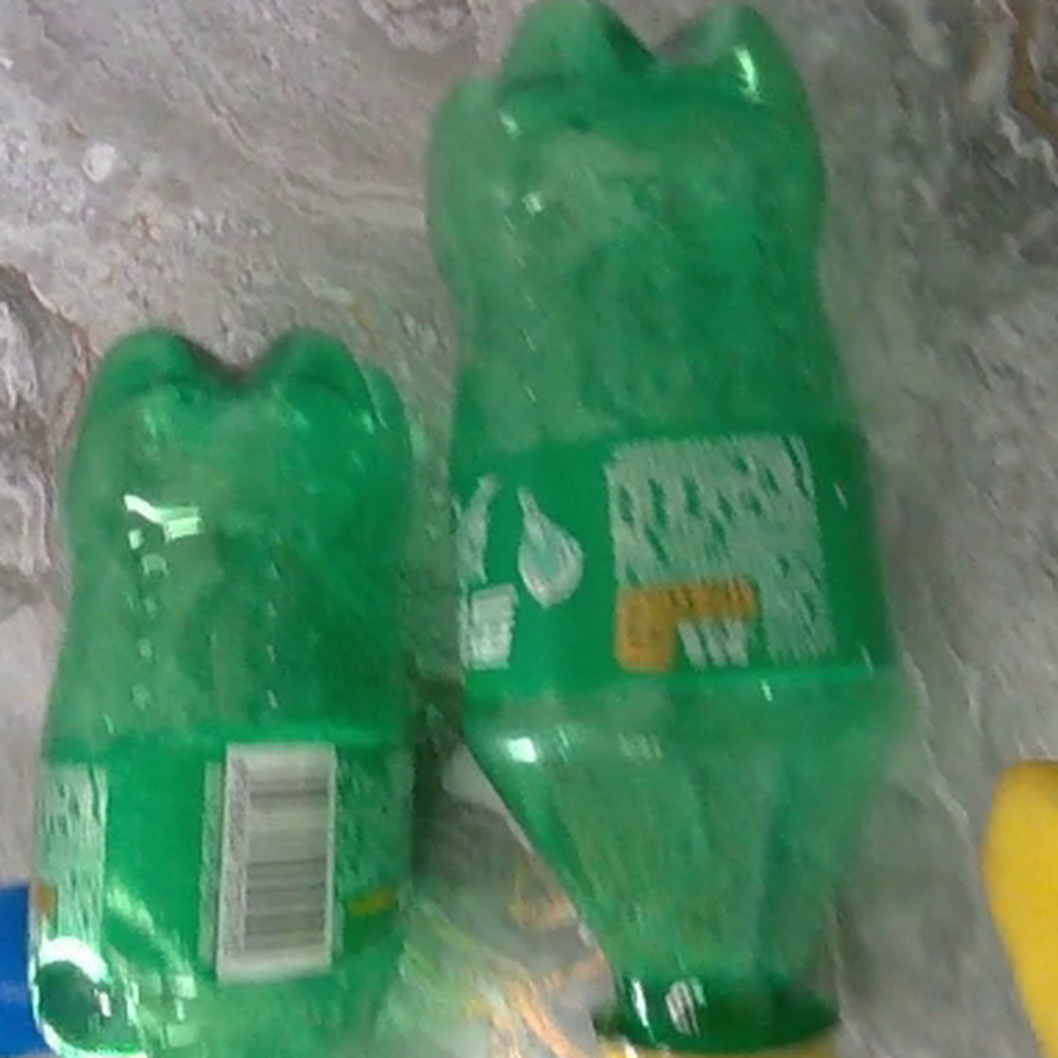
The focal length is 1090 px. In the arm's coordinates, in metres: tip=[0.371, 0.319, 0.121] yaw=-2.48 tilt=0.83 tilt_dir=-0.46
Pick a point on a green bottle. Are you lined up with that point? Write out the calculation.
Green bottle: at (685, 702)
Where the gripper would land if lowered straight down: (628, 793)
Error right in the image ≈ 0.008 m
Error up in the image ≈ 0.010 m
Image right, in the arm's axes = (cos(yaw), sin(yaw)) = (cos(-2.48), sin(-2.48)) = (-0.789, -0.614)
Image up, in the arm's axes = (-sin(yaw), cos(yaw)) = (0.614, -0.789)
Move = error right × image right + error up × image up = 0.008 × (-0.789, -0.614) + 0.010 × (0.614, -0.789) = (0.000, -0.013) m
Goal = tip + move = (0.371, 0.319) + (0.000, -0.013) = (0.371, 0.306) m
Length of the move = √(0.000² + (-0.013)²) = 0.013 m
Lined up (within 0.02 m)? 0.013 < 0.02, so yes
